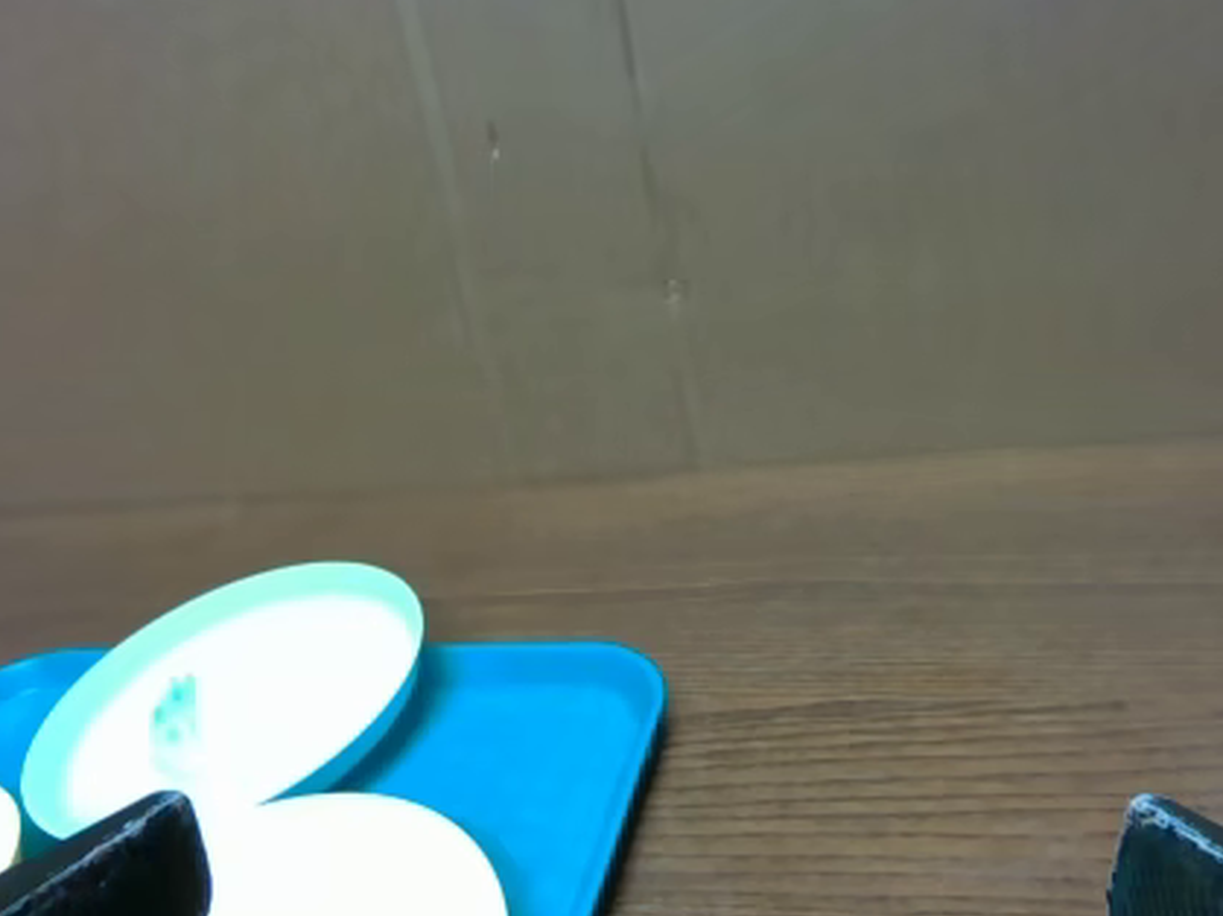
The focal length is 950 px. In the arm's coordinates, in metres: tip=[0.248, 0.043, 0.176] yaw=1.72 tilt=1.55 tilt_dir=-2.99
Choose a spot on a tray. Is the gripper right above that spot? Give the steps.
Tray: pixel (576, 751)
Spot straight below the gripper: below the picture
Gap right in the picture ≈ -0.068 m
Gap up in the picture ≈ 0.245 m
Picture right, in the arm's axes = (cos(yaw), sin(yaw)) = (cos(1.72), sin(1.72)) = (-0.149, 0.989)
Picture up, in the arm's axes = (-sin(yaw), cos(yaw)) = (-0.989, -0.149)
Move = gap right · picture right + gap up · picture up = -0.068 · (-0.149, 0.989) + 0.245 · (-0.989, -0.149) = (-0.232, -0.104) m
Goal = tip + move = (0.248, 0.043) + (-0.232, -0.104) = (0.016, -0.061) m
Length of the move = √((-0.232)² + (-0.104)²) = 0.254 m
Lined up (within 0.02 m)? 0.254 ≥ 0.02, so no
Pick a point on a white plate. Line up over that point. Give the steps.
White plate: pixel (360, 911)
Spot straight below the gripper: below the picture
Gap right in the picture ≈ -0.139 m
Gap up in the picture ≈ 0.166 m
Picture right, in the arm's axes = (cos(yaw), sin(yaw)) = (cos(1.72), sin(1.72)) = (-0.149, 0.989)
Picture up, in the arm's axes = (-sin(yaw), cos(yaw)) = (-0.989, -0.149)
Move = gap right · picture right + gap up · picture up = -0.139 · (-0.149, 0.989) + 0.166 · (-0.989, -0.149) = (-0.143, -0.162) m
Goal = tip + move = (0.248, 0.043) + (-0.143, -0.162) = (0.105, -0.119) m
Length of the move = √((-0.143)² + (-0.162)²) = 0.216 m
Lined up to begin with (within 0.02 m)? 0.216 ≥ 0.02, so no
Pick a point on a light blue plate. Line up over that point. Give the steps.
Light blue plate: pixel (243, 678)
Spot straight below the gripper: below the picture
Gap right in the picture ≈ -0.249 m
Gap up in the picture ≈ 0.325 m
Picture right, in the arm's axes = (cos(yaw), sin(yaw)) = (cos(1.72), sin(1.72)) = (-0.149, 0.989)
Picture up, in the arm's axes = (-sin(yaw), cos(yaw)) = (-0.989, -0.149)
Move = gap right · picture right + gap up · picture up = -0.249 · (-0.149, 0.989) + 0.325 · (-0.989, -0.149) = (-0.284, -0.295) m
Goal = tip + move = (0.248, 0.043) + (-0.284, -0.295) = (-0.036, -0.252) m
Length of the move = √((-0.284)² + (-0.295)²) = 0.409 m
Lined up to begin with (within 0.02 m)? 0.409 ≥ 0.02, so no
